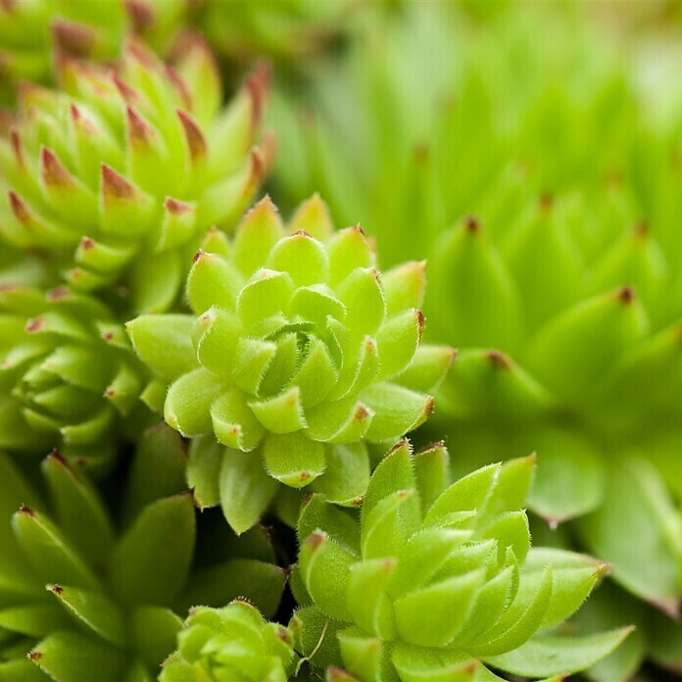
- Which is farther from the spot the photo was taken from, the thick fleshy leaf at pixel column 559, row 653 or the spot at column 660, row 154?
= spot at column 660, row 154
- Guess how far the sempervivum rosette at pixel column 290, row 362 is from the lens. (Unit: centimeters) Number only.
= 11.6
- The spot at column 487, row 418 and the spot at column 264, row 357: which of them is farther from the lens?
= spot at column 487, row 418
